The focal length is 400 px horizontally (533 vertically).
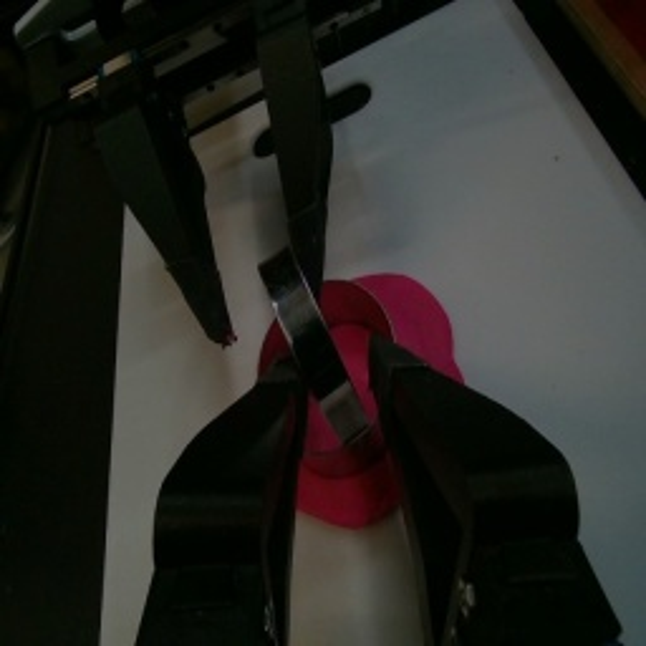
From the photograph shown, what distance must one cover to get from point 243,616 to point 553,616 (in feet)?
0.17

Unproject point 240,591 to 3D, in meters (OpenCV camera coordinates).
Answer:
(-0.014, 0.035, 0.068)

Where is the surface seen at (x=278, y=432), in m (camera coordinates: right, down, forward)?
(-0.010, 0.019, 0.091)

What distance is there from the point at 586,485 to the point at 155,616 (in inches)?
6.04

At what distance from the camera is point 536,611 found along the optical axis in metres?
0.06

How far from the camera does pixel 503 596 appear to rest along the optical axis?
6.6cm

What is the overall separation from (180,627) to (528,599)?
5.8 centimetres

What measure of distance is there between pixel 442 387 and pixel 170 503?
0.07 meters

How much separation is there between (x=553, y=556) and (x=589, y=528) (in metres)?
0.10

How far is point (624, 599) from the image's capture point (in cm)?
13.5

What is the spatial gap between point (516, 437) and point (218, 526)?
0.198 feet

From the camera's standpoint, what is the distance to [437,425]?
0.09 m

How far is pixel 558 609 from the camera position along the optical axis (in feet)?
0.21

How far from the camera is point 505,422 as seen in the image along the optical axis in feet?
0.28

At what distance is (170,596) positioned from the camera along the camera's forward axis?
68 millimetres

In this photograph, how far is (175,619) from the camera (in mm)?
65

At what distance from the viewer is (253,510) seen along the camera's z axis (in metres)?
0.07

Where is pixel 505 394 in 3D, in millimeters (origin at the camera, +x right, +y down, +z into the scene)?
(77, 23, 165)
